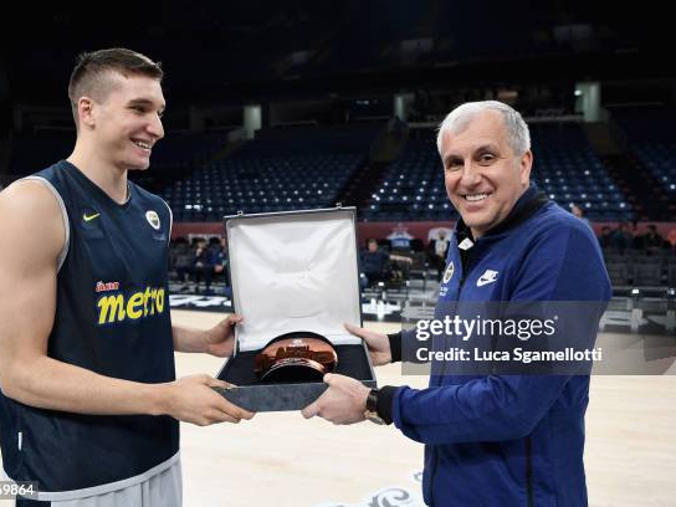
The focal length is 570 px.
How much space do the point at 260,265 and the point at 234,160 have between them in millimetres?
18719

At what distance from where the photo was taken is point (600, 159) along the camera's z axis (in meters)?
17.6

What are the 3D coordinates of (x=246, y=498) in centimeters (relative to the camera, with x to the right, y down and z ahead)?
(-47, 127, 297)

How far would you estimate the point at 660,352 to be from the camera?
6320 millimetres

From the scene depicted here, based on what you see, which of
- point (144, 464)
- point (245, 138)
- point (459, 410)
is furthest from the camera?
point (245, 138)

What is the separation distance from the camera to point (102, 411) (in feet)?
4.44

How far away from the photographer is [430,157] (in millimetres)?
17995

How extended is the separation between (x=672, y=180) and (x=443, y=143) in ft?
49.9

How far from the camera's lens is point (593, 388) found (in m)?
4.94

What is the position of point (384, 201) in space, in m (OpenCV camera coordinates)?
(1.25, -1.38, 15.40)

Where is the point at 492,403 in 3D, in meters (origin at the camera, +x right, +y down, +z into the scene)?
(0.34, 0.33, 1.27)

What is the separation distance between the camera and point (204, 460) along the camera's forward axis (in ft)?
11.3

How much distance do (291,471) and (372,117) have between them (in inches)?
920

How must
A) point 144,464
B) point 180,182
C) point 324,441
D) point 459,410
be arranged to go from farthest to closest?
point 180,182 > point 324,441 > point 144,464 > point 459,410

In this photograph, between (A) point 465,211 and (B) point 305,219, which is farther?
(B) point 305,219

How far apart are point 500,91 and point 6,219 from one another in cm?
2462

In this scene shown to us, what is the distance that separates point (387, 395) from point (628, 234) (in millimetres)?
10735

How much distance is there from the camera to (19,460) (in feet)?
4.77

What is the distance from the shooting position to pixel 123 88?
1.48 metres

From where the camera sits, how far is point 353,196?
1710cm

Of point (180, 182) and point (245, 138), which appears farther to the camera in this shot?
point (245, 138)

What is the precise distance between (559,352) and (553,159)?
16410 millimetres

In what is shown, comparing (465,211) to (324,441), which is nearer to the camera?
(465,211)
